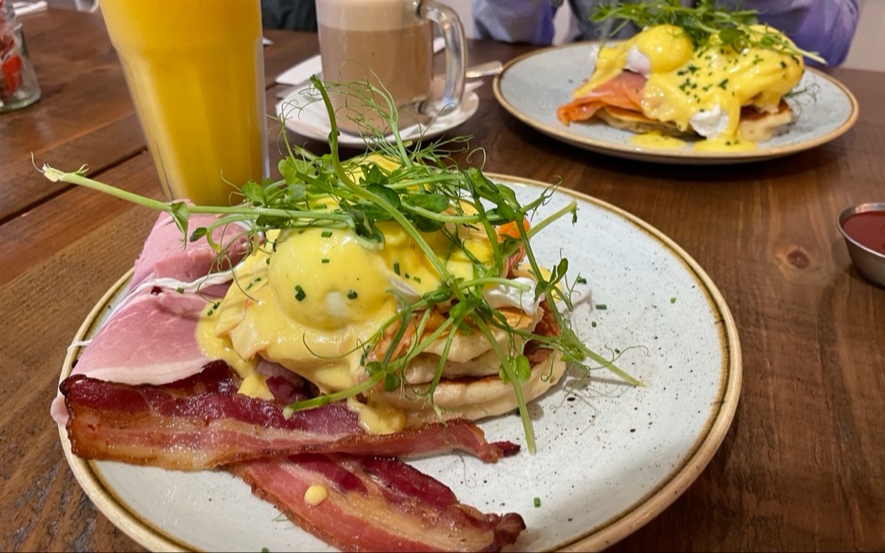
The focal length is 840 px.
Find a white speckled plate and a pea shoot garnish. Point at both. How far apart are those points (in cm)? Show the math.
White speckled plate: at (576, 419), depth ≈ 32.4 cm
Pea shoot garnish: at (418, 214), depth ≈ 31.8 cm
Difference across the image ≈ 9.9 cm
Depth difference = 32.4 − 31.8 = 0.6 cm
Total distance = √(difference across the image² + depth difference²) = √(9.9² + 0.6²) = 9.9 cm
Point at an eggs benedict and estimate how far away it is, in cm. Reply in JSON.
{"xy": [391, 314], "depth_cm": 31.3}
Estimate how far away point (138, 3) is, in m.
0.410
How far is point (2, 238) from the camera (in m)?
0.460
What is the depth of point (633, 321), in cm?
36.7
